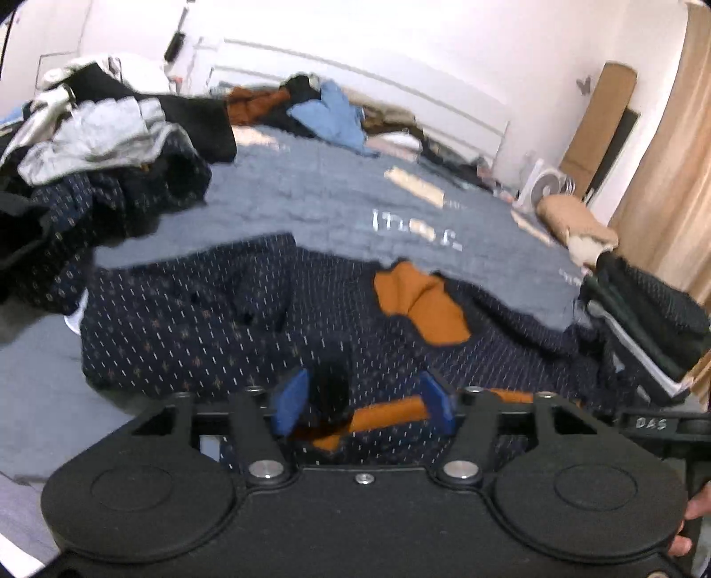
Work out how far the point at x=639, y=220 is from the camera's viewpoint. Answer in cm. Around 131.5 cm.
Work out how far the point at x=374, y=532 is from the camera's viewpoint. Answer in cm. Around 4.4 cm.
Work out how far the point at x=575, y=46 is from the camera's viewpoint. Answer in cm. Around 144.8 cm.
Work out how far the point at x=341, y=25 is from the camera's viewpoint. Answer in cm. Around 134.5 cm.
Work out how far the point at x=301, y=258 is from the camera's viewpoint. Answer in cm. Around 34.2 cm.
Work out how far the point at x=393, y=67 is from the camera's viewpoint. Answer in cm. Around 150.3 cm.
